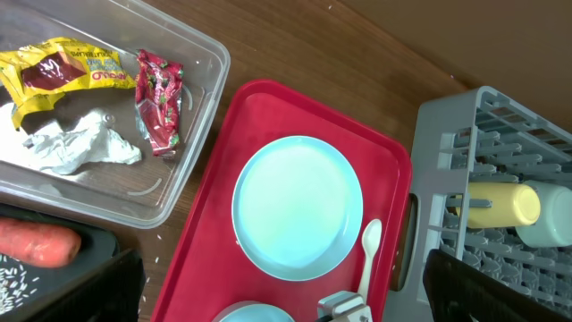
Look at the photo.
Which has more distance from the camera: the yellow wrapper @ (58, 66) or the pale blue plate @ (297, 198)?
The more distant is the pale blue plate.
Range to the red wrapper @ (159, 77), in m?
Approximately 0.329 m.
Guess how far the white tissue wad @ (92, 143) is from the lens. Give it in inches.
11.8 in from the camera.
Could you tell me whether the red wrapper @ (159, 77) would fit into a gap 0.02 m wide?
no
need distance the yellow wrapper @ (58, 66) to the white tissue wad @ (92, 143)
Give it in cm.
The distance is about 7.8 cm.
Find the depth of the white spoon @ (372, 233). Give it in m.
0.424 m or so.
